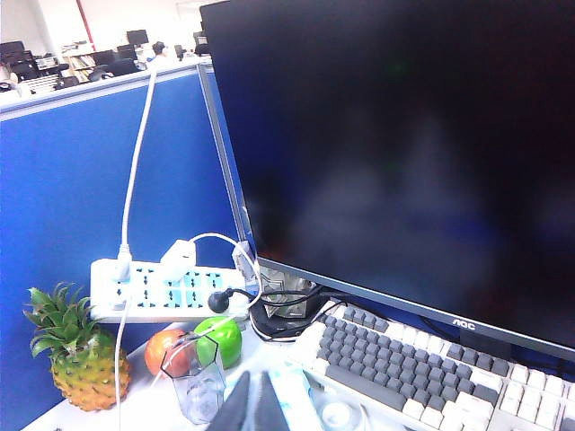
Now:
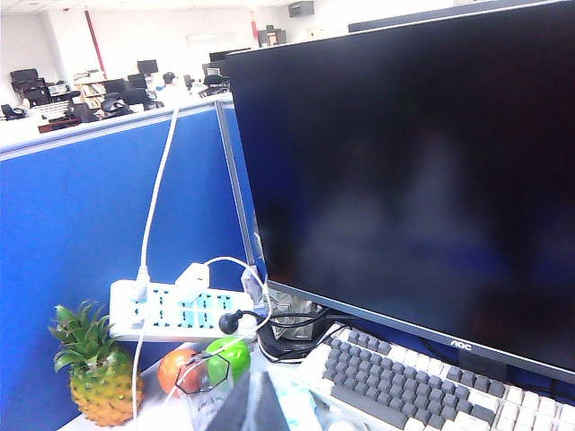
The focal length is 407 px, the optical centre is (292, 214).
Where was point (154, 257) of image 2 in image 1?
[135, 234]
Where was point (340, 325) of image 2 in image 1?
[335, 302]
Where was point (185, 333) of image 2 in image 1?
[172, 313]
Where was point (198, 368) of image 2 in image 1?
[186, 350]
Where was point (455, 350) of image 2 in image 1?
[456, 328]
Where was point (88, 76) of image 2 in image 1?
[76, 48]
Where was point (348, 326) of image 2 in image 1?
[343, 302]
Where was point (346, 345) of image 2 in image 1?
[341, 322]
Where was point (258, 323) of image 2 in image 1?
[249, 301]
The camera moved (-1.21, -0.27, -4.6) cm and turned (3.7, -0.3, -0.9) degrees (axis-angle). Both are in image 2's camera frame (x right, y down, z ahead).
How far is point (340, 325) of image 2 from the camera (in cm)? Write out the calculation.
In image 1: (335, 302)
Lens distortion: small
With the camera's turn undone = (335, 302) rotated by (-3.7, 0.3, 0.9) degrees = (336, 331)
Disparity in y = 331 - 325 = 6 px, too small to triangulate
Depth by eye: about 74.5 cm
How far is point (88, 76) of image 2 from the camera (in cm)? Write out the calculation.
In image 1: (76, 48)
Lens distortion: small
With the camera's turn undone = (76, 48) rotated by (-3.7, 0.3, 0.9) degrees = (86, 75)
Disparity in x = 86 - 88 = -2 px, too small to triangulate
Depth by eye: about 608.2 cm
